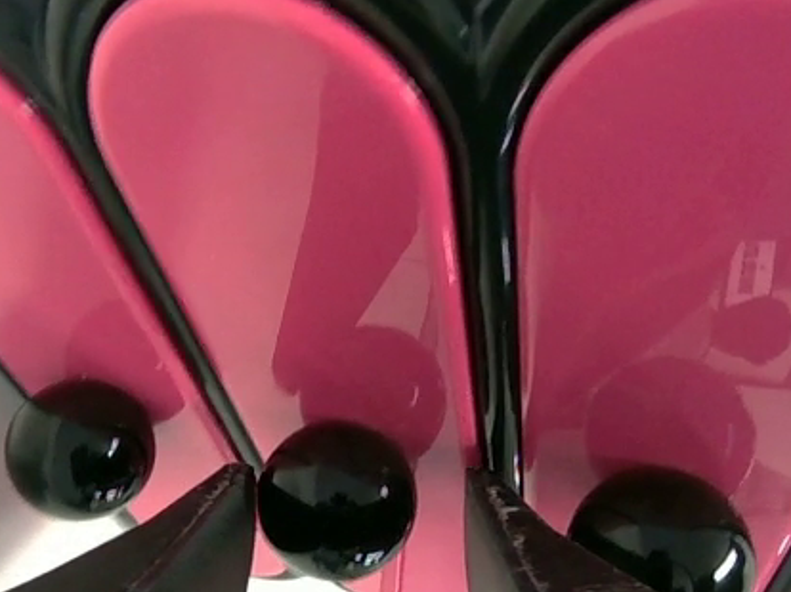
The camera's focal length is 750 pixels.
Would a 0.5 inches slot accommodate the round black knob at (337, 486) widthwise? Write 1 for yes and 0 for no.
0

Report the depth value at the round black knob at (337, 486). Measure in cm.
Roughly 12.9 centimetres.

